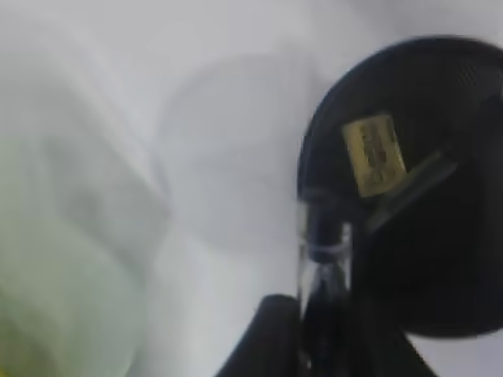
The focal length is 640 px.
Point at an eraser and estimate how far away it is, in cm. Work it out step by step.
Location: (374, 152)
Edges: (350, 162), (400, 148)
Size in the image = √((400 − 350)² + (162 − 148)²) = 52 px
Physical size ≈ 2.1 cm
Depth = focal length × physical size / size in the image = 640 × 2.1 / 52 = 25.8 cm
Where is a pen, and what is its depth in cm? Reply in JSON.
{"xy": [323, 244], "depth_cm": 10.6}
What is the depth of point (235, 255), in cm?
27.8
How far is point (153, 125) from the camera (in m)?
0.280
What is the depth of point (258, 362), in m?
0.092
